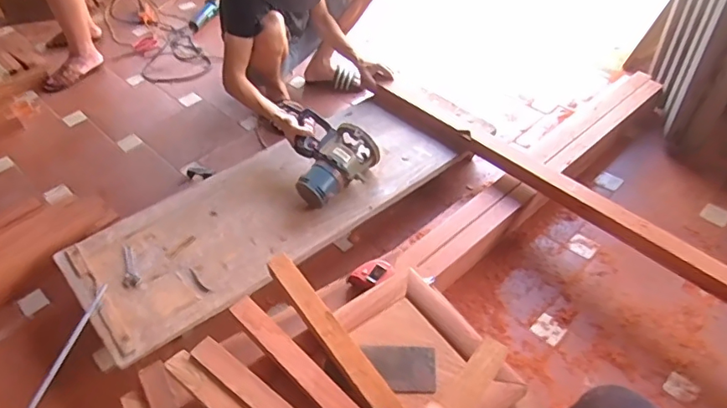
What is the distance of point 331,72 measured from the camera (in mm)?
2156

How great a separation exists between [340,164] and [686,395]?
1.028 meters

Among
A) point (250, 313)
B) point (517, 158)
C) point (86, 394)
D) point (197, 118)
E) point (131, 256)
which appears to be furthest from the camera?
point (197, 118)

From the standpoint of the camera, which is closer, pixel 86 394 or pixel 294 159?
pixel 86 394

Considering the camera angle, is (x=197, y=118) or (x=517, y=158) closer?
(x=517, y=158)

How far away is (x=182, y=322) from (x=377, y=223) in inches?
24.78

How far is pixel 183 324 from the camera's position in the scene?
3.988 feet

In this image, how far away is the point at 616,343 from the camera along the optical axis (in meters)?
1.314

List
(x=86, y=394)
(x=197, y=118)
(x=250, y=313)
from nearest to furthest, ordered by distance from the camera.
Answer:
1. (x=250, y=313)
2. (x=86, y=394)
3. (x=197, y=118)

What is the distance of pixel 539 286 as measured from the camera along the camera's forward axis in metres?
1.431

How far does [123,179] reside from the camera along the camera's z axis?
1825mm

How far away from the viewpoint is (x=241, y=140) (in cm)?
186.8

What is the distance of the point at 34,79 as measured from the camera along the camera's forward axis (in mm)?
2220

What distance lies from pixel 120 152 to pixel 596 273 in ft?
5.397

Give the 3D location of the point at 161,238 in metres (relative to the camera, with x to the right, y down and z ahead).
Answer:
(-0.546, 0.094, 1.432)

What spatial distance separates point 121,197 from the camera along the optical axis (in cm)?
175.5

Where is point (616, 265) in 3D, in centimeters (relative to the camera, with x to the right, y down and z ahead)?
(70.1, 17.1, 147.2)

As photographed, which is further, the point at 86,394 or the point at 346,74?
the point at 346,74

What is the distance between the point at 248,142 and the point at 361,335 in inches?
50.54

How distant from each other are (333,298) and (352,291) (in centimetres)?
3.3

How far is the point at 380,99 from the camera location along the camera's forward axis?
183.4 centimetres

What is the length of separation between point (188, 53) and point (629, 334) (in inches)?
81.36

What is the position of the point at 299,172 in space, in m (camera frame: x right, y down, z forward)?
(-0.188, -0.092, 1.556)
